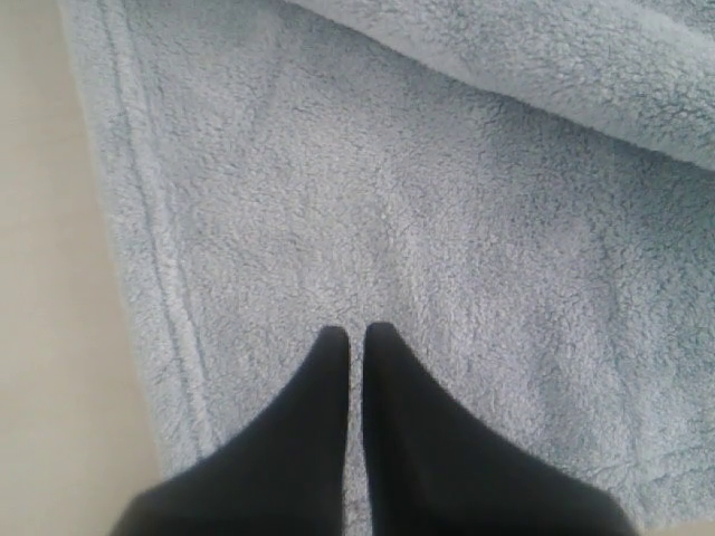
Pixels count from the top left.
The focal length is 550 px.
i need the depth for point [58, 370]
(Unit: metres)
0.200
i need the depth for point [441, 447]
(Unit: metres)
0.069
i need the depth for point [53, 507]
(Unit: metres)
0.203
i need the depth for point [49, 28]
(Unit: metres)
0.194
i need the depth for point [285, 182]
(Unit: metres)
0.188
